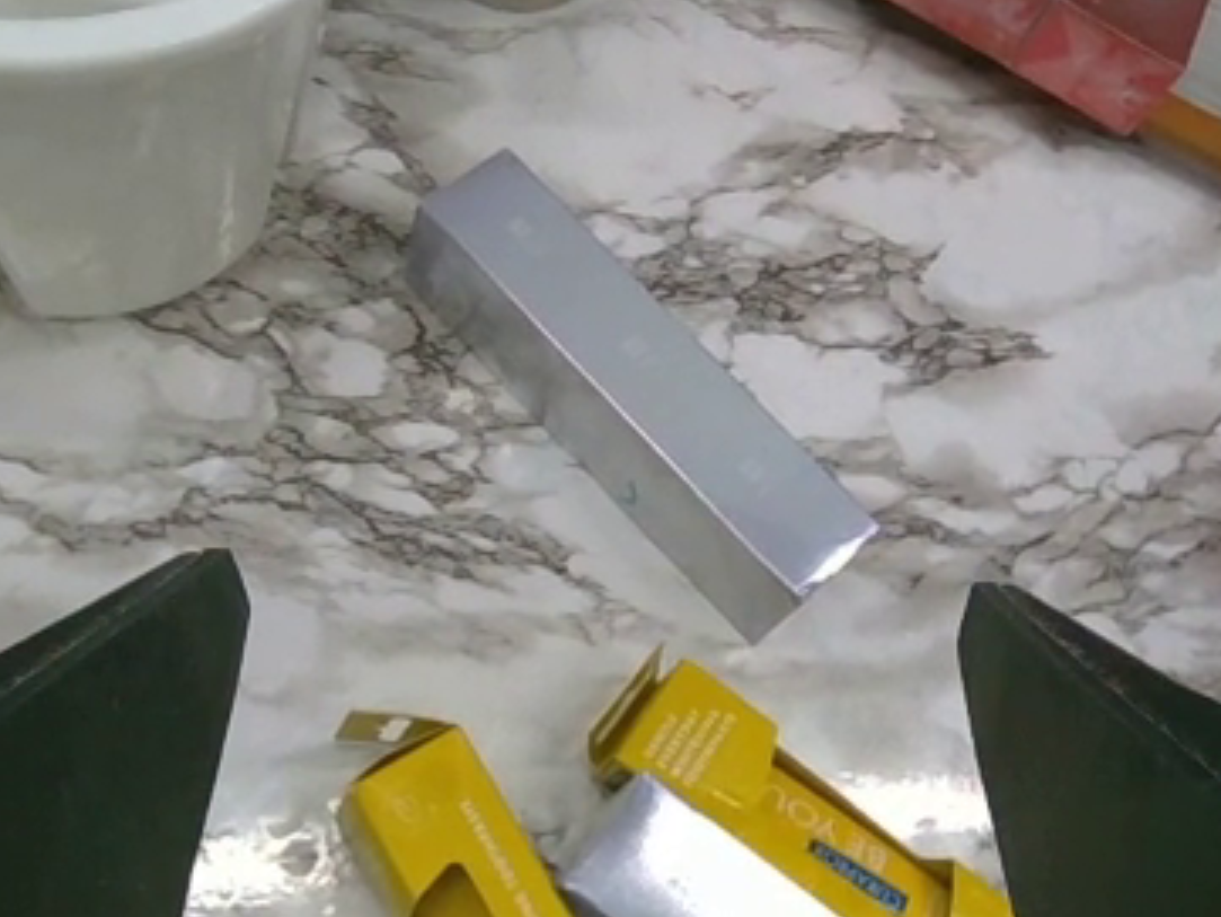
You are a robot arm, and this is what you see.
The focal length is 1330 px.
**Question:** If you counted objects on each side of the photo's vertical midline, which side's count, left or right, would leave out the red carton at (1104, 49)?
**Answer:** Left

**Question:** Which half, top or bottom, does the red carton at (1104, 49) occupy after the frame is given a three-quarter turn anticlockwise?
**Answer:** Bottom

